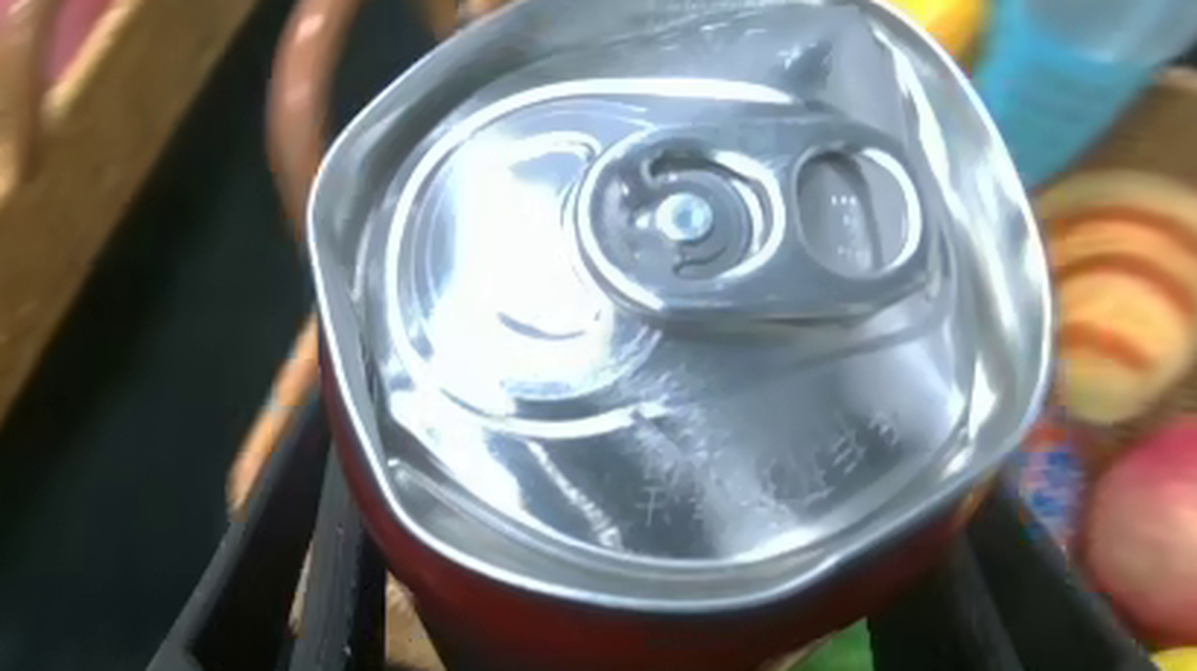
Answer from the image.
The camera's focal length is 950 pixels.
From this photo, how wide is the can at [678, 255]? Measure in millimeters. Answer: 70 mm or so.
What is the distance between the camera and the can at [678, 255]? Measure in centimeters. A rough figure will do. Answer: It's 9 cm away.
